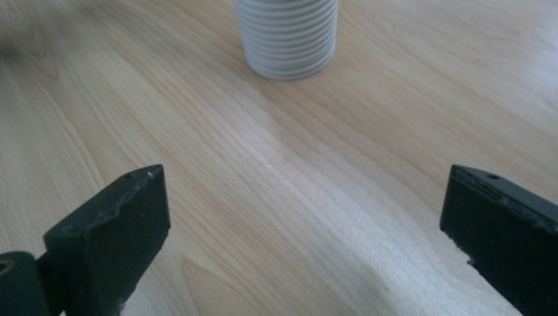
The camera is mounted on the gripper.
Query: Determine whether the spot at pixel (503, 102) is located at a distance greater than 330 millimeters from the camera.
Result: nope
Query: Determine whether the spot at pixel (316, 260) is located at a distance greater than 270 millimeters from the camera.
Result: nope
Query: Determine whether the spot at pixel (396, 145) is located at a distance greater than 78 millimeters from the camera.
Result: yep
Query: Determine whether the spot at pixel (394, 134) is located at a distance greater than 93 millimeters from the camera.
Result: yep
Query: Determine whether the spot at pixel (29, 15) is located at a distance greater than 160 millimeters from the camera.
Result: yep
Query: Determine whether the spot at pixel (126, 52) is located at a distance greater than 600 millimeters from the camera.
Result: nope
